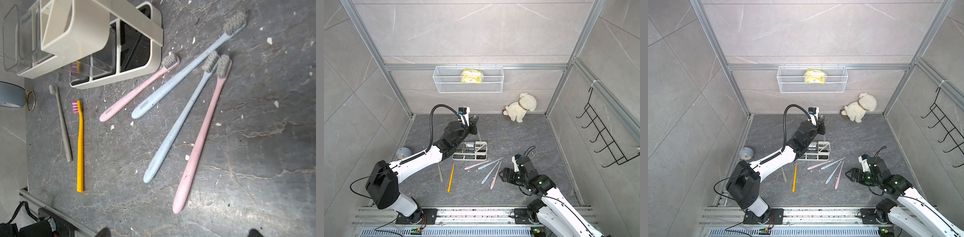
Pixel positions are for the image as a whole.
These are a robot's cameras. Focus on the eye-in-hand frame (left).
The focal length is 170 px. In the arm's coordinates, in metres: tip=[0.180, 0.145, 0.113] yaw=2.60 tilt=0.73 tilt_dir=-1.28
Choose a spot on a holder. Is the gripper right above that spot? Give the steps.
Holder: at (106, 36)
Going straight down, the gripper lands at: (236, 190)
Gap right in the image ≈ -0.102 m
Gap up in the image ≈ 0.145 m
Image right, in the arm's axes = (cos(yaw), sin(yaw)) = (cos(2.60), sin(2.60)) = (-0.857, 0.516)
Image up, in the arm's axes = (-sin(yaw), cos(yaw)) = (-0.516, -0.857)
Move = gap right · image right + gap up · image up = -0.102 · (-0.857, 0.516) + 0.145 · (-0.516, -0.857) = (0.013, -0.177) m
Target = tip + move = (0.180, 0.145) + (0.013, -0.177) = (0.193, -0.032) m
Length of the move = √(0.013² + (-0.177)²) = 0.177 m
Lined up (within 0.02 m)? 0.177 ≥ 0.02, so no
